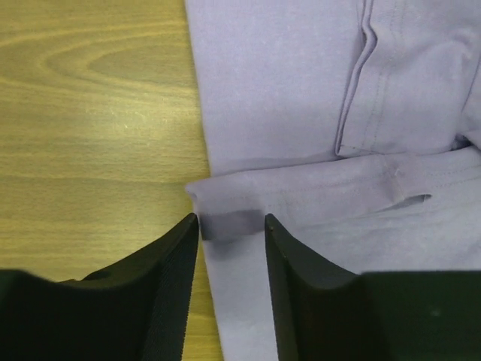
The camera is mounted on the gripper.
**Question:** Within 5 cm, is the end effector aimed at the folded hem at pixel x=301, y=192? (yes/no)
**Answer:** Yes.

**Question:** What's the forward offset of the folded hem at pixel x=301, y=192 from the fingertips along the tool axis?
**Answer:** ~1.9 cm.

